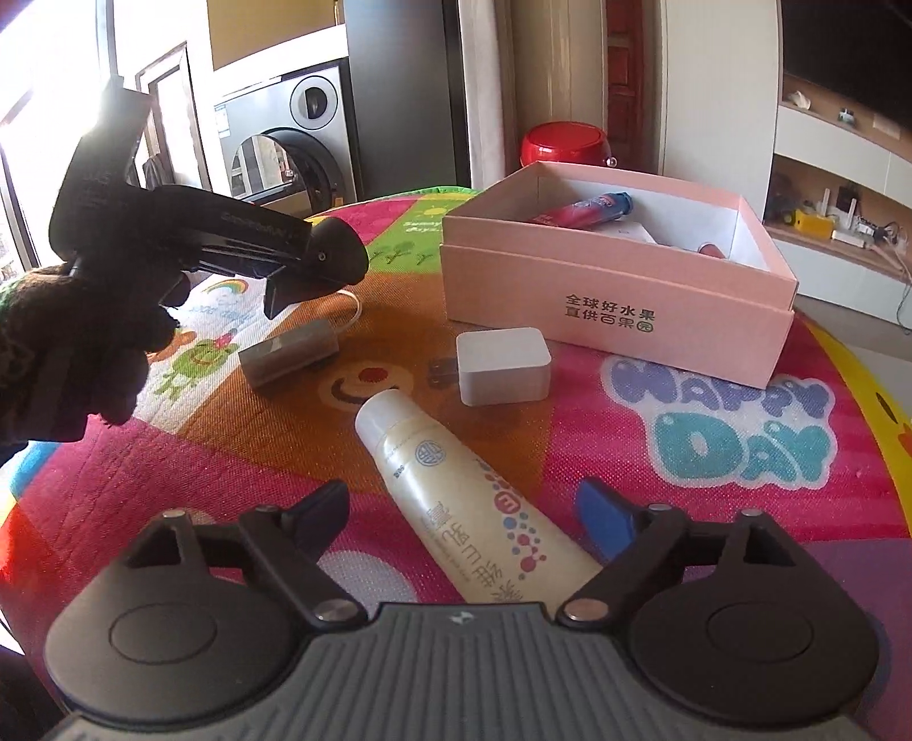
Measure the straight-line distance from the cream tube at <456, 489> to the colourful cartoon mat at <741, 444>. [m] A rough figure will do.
0.14
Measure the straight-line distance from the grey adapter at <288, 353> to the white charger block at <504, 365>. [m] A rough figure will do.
0.12
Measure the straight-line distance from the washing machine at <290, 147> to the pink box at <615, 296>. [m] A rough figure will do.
1.26
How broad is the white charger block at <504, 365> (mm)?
42
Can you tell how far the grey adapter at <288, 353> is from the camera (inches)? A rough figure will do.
9
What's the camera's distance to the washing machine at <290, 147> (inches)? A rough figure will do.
43
